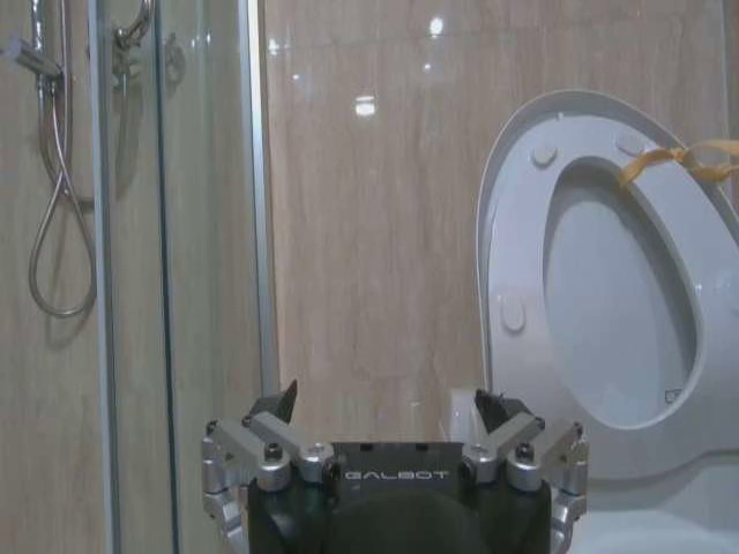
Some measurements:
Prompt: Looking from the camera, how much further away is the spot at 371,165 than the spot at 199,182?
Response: 27.9cm

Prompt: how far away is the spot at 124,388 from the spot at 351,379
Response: 50.2cm

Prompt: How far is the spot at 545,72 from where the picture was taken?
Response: 88.7cm

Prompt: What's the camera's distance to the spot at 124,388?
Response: 42.7cm

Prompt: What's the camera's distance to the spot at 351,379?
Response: 86.4cm

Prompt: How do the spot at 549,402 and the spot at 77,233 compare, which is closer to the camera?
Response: the spot at 549,402

